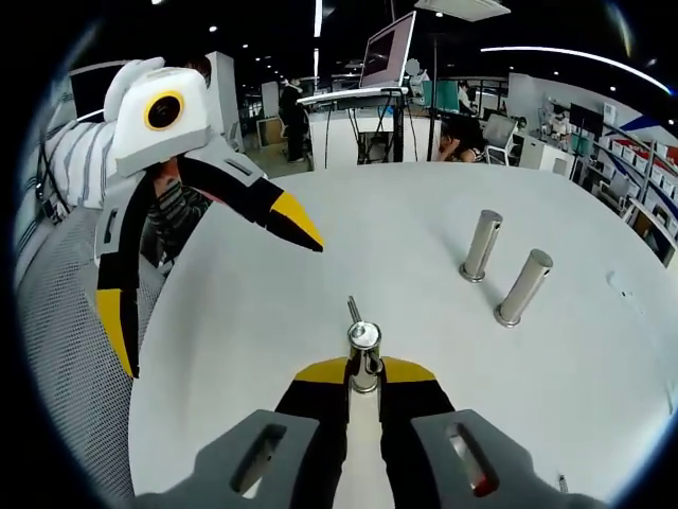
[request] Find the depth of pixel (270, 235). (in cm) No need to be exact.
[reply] 26 cm.
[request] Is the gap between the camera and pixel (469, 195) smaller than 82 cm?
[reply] Yes.
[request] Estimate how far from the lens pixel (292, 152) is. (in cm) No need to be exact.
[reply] 332 cm.
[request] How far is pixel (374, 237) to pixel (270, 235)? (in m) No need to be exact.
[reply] 0.12 m.
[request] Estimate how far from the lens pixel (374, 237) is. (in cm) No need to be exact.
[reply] 25 cm.
